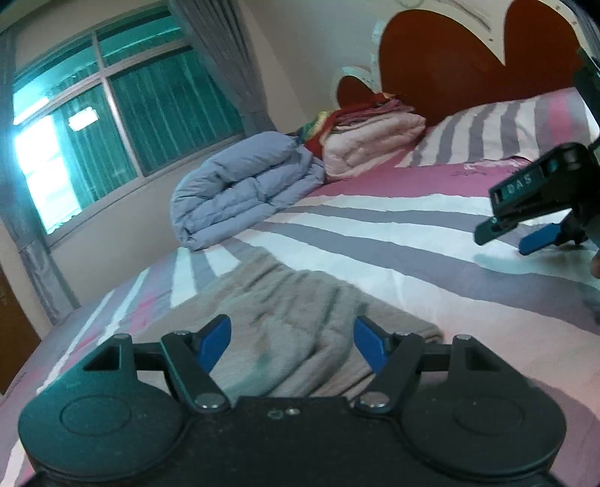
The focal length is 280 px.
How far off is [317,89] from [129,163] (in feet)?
4.164

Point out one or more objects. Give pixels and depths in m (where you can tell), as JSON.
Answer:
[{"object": "folded blue quilt", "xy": [244, 187], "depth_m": 0.910}, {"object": "striped pillow", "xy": [506, 127], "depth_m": 0.464}, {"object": "dark red headboard", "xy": [469, 56], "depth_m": 0.639}, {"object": "pants", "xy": [300, 311]}, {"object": "curtained window", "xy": [124, 124]}]

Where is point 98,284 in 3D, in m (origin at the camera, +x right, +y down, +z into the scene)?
(-1.147, 0.158, 1.357)

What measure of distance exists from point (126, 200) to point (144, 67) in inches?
38.73

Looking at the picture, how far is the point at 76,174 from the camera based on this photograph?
1.320m

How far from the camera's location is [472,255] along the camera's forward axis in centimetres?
23.7

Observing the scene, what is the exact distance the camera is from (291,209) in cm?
81.8

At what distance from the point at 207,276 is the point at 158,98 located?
5.234 ft

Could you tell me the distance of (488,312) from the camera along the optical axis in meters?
0.168

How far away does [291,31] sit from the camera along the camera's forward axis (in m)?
1.358

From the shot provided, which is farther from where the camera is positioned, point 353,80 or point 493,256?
point 353,80

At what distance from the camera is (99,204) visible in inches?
53.08

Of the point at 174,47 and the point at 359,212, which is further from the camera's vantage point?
the point at 174,47

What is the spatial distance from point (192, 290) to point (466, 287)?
47.4cm

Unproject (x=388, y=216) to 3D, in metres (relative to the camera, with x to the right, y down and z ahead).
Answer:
(0.155, -0.068, 0.432)

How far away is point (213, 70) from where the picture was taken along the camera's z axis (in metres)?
1.470

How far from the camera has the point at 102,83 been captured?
126.3 cm

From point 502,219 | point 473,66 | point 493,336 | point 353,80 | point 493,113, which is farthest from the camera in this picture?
point 353,80
